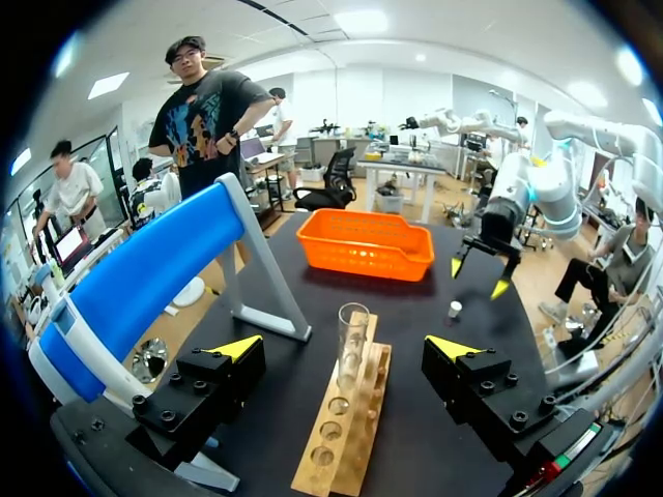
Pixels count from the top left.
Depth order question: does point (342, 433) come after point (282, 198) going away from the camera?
no
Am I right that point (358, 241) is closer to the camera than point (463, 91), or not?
yes
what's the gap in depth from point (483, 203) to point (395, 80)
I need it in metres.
1.68m
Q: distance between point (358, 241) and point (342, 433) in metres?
0.48m
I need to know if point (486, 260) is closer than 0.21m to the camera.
no
